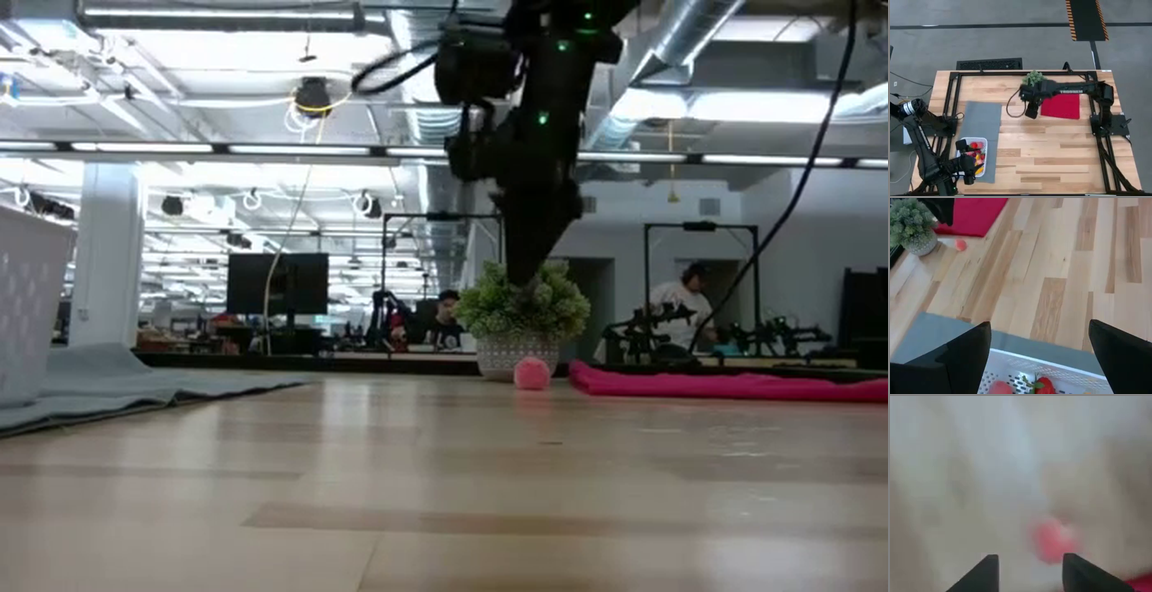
Q1. At what distance from the camera does the spot at (917, 439) appear?
A1. 186 millimeters.

Q2. Give the depth of the small pink ball near (1054, 539) relative to the camera.
A2. 203 millimeters.

Q3. How far back from the lens is the spot at (925, 521)?
A3. 189 millimeters.

Q4. What's the distance from my viewpoint to the spot at (1032, 490)?
A4. 200 millimeters.

Q5. If you measured straight from the spot at (948, 572) to the small pink ball near (1054, 539) with a ruler, what would you get?
A5. 77 millimeters.

Q6. the depth at the spot at (939, 429)?
A6. 188 millimeters.

Q7. Please tell me the depth of the spot at (896, 497) as seen from the camera.
A7. 186 millimeters.

Q8. Taking depth into account, what's the distance between the spot at (925, 521) and the spot at (917, 439)?
A8. 53 millimeters.

